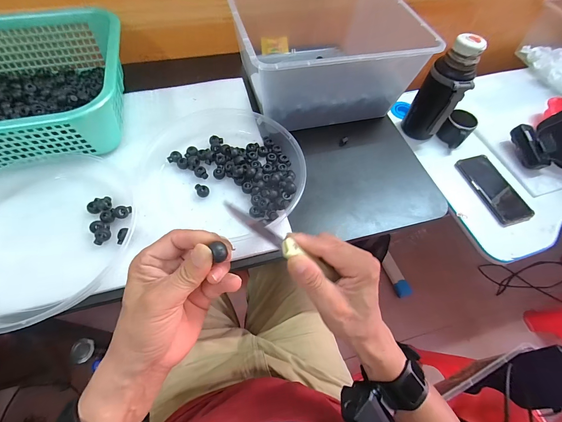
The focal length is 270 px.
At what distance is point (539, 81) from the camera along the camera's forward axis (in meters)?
0.694

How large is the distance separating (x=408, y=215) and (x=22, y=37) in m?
0.737

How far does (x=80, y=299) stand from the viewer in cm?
30.7

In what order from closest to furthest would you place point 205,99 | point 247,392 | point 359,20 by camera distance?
point 247,392, point 205,99, point 359,20

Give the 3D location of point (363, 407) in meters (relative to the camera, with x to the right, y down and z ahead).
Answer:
(0.077, 0.185, 0.250)

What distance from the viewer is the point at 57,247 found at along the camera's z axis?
1.138 ft

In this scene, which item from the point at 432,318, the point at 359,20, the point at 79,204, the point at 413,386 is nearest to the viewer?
the point at 413,386

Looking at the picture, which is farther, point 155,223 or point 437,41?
point 437,41

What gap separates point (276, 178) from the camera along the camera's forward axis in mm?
387

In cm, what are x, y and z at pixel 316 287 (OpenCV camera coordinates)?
(3.2, 6.8, 23.7)

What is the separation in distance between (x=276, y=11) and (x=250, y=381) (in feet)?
2.352

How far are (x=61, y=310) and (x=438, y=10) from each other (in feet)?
3.416

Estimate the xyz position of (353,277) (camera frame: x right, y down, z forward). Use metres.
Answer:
(0.066, 0.061, 0.243)

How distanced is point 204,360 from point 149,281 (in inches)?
11.24

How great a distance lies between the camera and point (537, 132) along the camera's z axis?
55.9 cm

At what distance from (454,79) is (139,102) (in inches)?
23.11

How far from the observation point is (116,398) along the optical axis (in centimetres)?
21.1

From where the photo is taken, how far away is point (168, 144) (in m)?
0.431

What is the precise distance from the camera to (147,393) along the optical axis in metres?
0.229

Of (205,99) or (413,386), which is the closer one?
(413,386)

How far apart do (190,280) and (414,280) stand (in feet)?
4.460

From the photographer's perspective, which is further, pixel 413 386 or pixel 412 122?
pixel 412 122

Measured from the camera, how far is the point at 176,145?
1.425 ft
